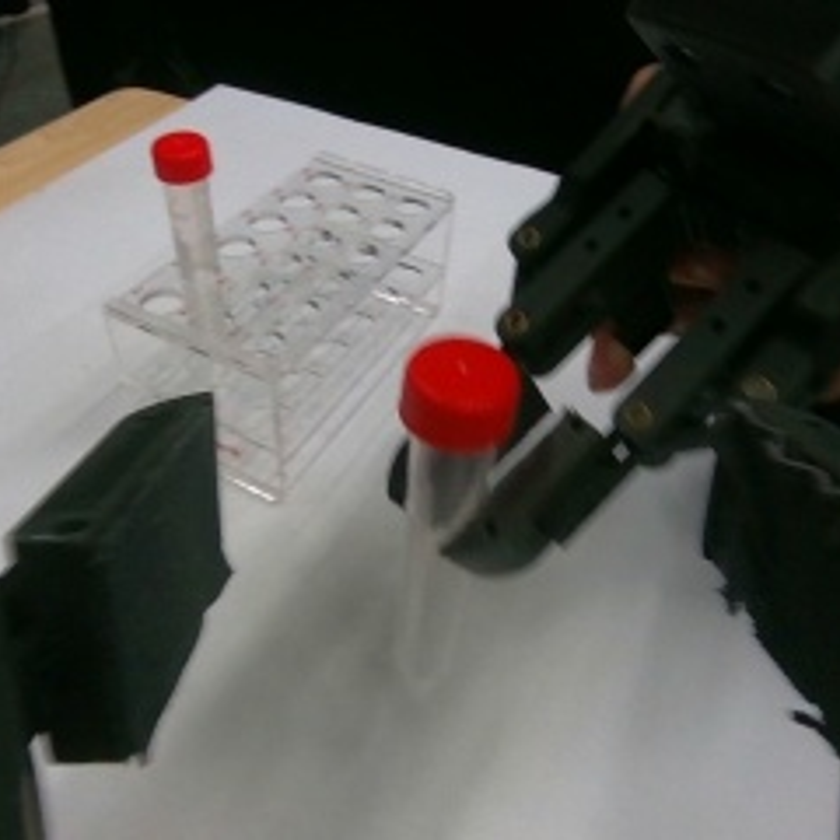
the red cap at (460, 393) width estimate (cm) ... 2.0
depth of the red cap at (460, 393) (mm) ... 132
